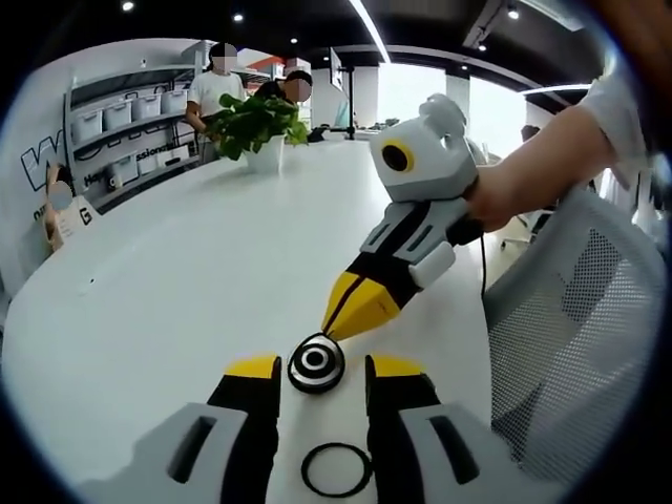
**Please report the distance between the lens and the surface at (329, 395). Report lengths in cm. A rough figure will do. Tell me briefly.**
About 15 centimetres.

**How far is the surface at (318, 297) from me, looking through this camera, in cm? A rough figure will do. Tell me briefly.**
The camera is 24 centimetres from the surface at (318, 297).

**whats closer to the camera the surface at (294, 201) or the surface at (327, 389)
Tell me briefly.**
The surface at (327, 389) sits closer.

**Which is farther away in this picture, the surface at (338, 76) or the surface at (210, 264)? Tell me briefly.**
The surface at (338, 76) sits farther back.

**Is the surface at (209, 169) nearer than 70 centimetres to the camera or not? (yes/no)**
no

